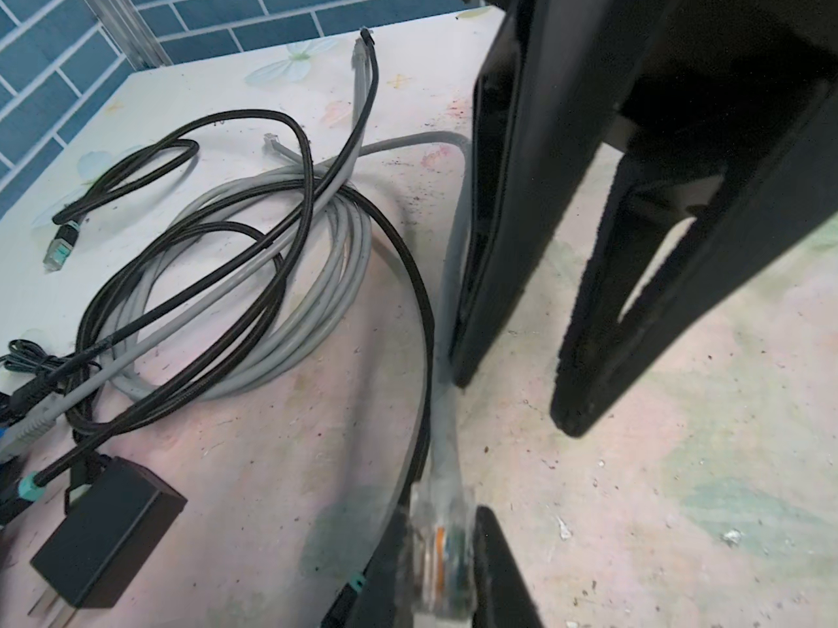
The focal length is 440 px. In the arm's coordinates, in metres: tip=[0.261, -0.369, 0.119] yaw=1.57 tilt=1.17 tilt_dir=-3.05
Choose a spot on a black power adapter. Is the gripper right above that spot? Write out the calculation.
Black power adapter: at (97, 550)
Spot straight below the gripper: (435, 527)
Gap right in the picture ≈ -0.172 m
Gap up in the picture ≈ 0.017 m (measured in the arm's xy plane; from this camera angle, the point appears below the landing spot)
Picture right, in the arm's axes = (cos(yaw), sin(yaw)) = (cos(1.57), sin(1.57)) = (0.001, 1.000)
Picture up, in the arm's axes = (-sin(yaw), cos(yaw)) = (-1.000, 0.001)
Move = gap right × picture right + gap up × picture up = -0.172 × (0.001, 1.000) + 0.017 × (-1.000, 0.001) = (-0.017, -0.172) m
Goal = tip + move = (0.261, -0.369) + (-0.017, -0.172) = (0.244, -0.541) m
Distance to move = √((-0.017)² + (-0.172)²) = 0.173 m
Lined up (within 0.02 m)? 0.173 ≥ 0.02, so no
